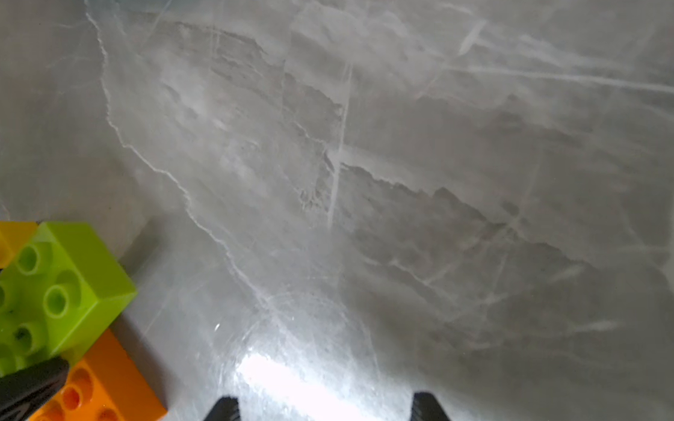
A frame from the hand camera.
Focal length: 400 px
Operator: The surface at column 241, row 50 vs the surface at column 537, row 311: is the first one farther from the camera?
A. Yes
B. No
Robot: A.
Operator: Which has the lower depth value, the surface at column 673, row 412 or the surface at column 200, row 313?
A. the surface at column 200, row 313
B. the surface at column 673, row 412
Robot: B.
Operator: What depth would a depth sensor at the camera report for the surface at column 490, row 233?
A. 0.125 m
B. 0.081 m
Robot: A.
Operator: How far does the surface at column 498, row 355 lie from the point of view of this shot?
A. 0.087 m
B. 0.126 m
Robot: B.
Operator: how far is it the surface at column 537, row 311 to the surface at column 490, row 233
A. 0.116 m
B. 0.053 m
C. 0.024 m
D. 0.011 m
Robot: C.
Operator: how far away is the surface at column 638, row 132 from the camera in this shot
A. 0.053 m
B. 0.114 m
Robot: B.
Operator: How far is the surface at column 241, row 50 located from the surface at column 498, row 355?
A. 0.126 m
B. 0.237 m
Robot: A.
